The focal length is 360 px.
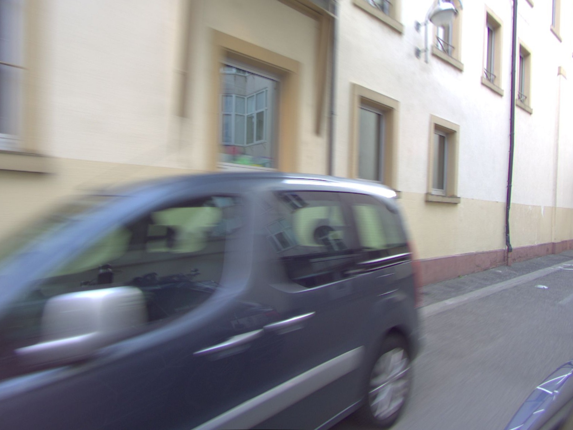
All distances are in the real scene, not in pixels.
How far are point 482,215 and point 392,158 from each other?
435 centimetres

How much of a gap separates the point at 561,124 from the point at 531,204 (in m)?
4.21

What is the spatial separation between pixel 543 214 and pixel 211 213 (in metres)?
14.7

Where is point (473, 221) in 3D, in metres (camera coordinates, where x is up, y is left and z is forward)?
(-0.16, -4.60, 9.13)

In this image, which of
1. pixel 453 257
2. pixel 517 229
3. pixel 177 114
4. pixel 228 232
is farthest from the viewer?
pixel 517 229

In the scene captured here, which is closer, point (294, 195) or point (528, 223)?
point (294, 195)

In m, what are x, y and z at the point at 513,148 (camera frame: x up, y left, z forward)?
(1.84, -6.44, 10.61)

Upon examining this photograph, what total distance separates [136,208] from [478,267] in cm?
962

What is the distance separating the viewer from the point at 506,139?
10386 millimetres

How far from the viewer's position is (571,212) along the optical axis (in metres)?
15.7

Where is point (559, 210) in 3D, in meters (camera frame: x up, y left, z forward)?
(0.18, -10.21, 14.12)

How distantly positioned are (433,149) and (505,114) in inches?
169

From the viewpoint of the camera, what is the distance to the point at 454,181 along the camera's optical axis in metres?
8.50

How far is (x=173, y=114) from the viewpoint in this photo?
150 inches

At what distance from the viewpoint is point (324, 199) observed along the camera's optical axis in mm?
2260

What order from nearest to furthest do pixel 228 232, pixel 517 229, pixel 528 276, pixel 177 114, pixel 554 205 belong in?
pixel 228 232, pixel 177 114, pixel 528 276, pixel 517 229, pixel 554 205

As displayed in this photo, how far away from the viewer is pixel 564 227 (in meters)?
14.6

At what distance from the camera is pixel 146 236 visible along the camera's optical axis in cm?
280

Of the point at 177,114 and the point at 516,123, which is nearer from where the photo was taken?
the point at 177,114

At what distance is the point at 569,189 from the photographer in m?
15.3

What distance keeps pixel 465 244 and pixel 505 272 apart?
1499 mm

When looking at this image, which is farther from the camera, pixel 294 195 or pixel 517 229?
pixel 517 229

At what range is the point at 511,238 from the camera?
10663 millimetres
